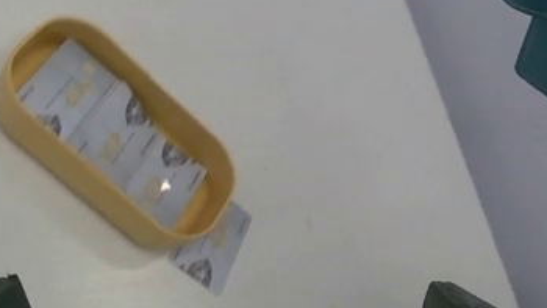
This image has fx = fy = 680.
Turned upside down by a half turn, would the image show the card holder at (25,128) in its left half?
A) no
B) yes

A)

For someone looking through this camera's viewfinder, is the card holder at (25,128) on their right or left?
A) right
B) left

B)

